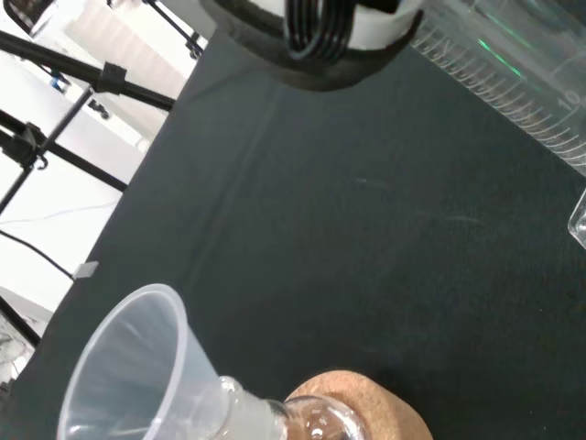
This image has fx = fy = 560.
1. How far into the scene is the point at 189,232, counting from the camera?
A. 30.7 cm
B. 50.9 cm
B
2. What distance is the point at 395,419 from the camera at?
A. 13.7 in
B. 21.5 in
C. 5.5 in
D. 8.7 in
D
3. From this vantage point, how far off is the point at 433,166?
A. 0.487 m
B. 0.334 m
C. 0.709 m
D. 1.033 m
B
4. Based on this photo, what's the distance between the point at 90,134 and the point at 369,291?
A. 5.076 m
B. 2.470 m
B
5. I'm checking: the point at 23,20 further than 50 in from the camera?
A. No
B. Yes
B
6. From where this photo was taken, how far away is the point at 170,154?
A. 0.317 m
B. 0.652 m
B
